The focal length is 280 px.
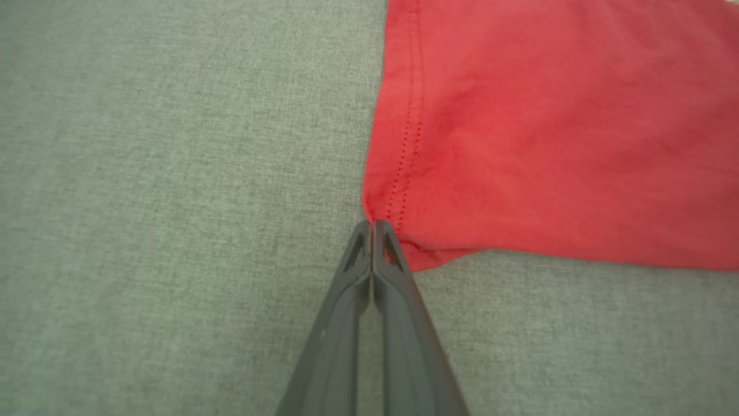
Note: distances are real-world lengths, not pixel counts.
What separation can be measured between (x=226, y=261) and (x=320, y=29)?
0.116 m

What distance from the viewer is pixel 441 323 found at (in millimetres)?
91

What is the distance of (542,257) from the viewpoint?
0.333 ft

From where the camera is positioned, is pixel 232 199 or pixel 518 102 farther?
pixel 518 102

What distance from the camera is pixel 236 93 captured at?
0.118m

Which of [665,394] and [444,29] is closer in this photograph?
[665,394]

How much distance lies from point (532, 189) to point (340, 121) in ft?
0.269

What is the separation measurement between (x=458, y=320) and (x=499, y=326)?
14mm

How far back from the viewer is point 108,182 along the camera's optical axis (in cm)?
10.0

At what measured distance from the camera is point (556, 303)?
0.096m

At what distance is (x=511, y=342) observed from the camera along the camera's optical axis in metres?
0.091

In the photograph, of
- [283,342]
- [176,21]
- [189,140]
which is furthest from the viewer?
[176,21]

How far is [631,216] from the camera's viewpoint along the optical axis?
11.0cm

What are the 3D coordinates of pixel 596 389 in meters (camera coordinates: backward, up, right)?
(-0.087, -0.063, 0.076)

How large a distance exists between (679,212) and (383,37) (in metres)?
0.151

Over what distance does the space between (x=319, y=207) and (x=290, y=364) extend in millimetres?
50

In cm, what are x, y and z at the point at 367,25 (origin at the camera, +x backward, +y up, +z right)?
(-14.1, 8.7, 0.1)

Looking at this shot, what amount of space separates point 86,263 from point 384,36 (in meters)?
0.152

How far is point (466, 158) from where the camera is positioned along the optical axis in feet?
0.371

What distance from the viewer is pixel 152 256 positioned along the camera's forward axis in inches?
3.63

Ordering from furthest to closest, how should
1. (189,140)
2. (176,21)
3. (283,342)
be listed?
(176,21) → (189,140) → (283,342)

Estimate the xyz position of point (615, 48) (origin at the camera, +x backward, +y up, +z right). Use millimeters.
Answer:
(-144, 81, 134)
